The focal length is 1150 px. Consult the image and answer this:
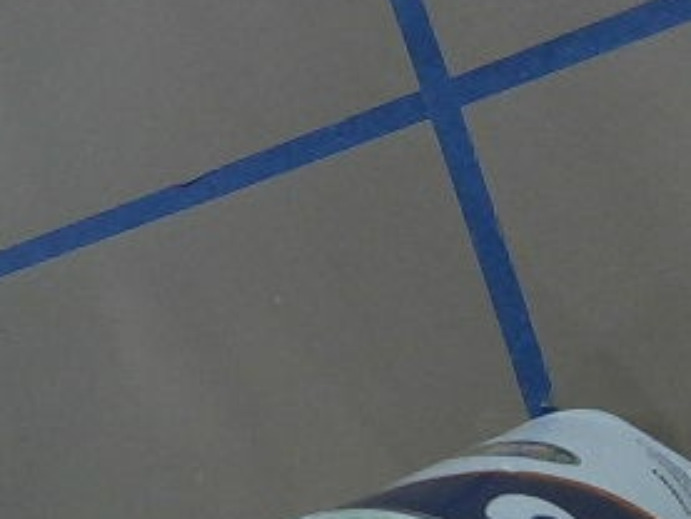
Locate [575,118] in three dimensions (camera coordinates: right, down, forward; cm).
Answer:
(7.1, -4.4, 37.4)

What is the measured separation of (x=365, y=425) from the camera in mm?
402

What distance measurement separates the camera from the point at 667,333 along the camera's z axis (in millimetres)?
370

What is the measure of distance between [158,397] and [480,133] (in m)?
0.152

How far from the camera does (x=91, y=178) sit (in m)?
0.429

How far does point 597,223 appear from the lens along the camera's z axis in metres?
0.374

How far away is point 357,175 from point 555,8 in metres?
0.082

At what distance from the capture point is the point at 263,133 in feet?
1.332

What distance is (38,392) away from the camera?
44.2 cm

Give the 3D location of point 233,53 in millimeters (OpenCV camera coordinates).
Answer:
(-40, -73, 408)

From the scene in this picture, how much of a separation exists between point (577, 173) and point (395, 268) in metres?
0.066

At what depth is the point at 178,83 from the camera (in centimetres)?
41.5

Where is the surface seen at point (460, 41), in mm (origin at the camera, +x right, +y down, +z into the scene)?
(37, -71, 383)

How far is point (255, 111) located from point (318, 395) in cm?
10.3

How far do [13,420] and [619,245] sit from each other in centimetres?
23.8

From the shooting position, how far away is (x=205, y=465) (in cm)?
42.2

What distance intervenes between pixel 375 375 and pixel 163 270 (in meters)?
0.088

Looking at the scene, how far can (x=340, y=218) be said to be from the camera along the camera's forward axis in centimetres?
40.0
